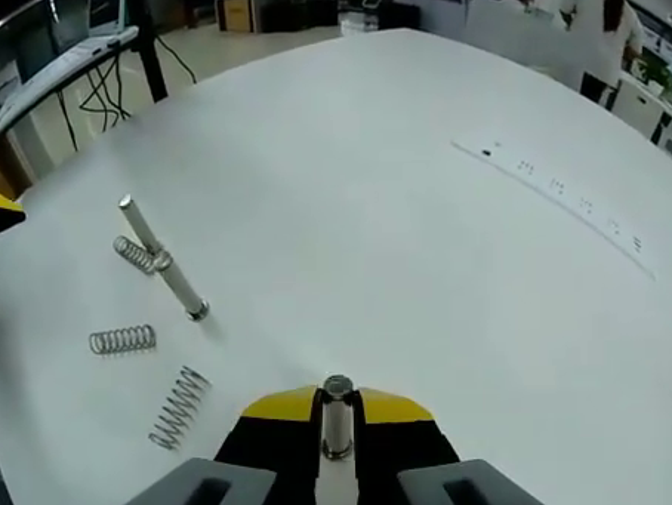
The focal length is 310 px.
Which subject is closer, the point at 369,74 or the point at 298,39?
the point at 369,74

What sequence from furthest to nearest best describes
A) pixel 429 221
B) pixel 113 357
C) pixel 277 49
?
1. pixel 277 49
2. pixel 429 221
3. pixel 113 357

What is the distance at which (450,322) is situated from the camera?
0.192m

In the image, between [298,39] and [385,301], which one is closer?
[385,301]

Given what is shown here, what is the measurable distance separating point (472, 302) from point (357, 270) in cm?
8.5

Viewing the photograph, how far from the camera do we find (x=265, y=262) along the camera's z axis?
0.223 meters

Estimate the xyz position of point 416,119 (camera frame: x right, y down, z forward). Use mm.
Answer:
(103, -170, 366)

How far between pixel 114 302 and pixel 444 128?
39.6cm

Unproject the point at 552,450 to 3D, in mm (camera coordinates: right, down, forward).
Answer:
(135, 122, 130)

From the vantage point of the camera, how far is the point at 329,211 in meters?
0.256

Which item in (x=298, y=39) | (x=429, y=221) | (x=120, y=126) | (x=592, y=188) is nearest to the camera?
(x=429, y=221)

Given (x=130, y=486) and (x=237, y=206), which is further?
(x=237, y=206)

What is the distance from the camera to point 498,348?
0.585 feet

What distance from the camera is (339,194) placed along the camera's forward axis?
0.269 m

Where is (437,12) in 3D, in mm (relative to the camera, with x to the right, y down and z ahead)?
(1308, -3074, 3001)

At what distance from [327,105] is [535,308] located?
341 mm

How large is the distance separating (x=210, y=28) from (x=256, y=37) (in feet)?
5.726

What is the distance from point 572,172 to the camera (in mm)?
312

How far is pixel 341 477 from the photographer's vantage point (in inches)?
5.26

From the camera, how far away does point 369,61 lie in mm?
525

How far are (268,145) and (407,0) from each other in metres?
4.402

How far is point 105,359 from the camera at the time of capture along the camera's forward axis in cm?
16.8

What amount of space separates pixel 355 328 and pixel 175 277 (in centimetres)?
11.2
